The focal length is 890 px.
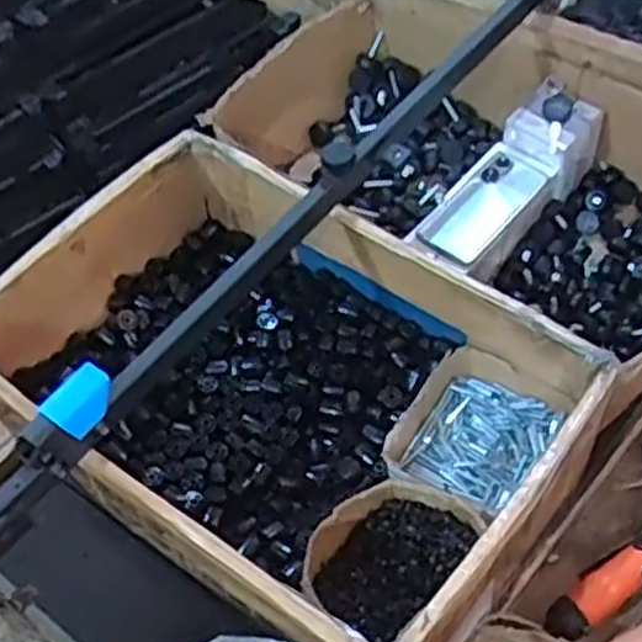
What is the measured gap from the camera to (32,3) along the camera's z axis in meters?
1.54

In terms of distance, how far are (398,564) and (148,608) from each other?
27.1 cm

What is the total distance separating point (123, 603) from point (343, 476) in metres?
0.26

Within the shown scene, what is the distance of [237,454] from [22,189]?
1.10 m

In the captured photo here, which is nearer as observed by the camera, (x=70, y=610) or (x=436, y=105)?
(x=70, y=610)

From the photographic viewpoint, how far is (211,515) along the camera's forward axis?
0.86 m

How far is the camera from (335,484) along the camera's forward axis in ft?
2.84

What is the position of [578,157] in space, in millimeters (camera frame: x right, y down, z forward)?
(311, -196, 1083)

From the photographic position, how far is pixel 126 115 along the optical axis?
77.45 inches

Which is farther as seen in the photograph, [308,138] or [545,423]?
[308,138]

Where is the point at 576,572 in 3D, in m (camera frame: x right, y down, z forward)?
(0.254, 0.250, 0.857)

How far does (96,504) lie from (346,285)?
13.62 inches

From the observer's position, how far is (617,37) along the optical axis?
40.87 inches

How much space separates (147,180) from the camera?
3.192 feet

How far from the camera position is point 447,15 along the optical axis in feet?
3.70

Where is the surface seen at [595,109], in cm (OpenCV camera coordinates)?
(31.9, -24.4, 104.5)

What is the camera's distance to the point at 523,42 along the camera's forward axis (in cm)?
110.7

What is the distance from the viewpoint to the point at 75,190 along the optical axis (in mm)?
1850

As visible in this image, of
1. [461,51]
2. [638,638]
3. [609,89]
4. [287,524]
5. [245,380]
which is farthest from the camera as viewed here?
[461,51]

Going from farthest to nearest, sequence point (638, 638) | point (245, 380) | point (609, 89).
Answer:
point (609, 89) → point (245, 380) → point (638, 638)

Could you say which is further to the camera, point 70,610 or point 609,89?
point 609,89

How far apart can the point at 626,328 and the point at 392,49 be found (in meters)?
0.54

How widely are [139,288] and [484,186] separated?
1.323ft
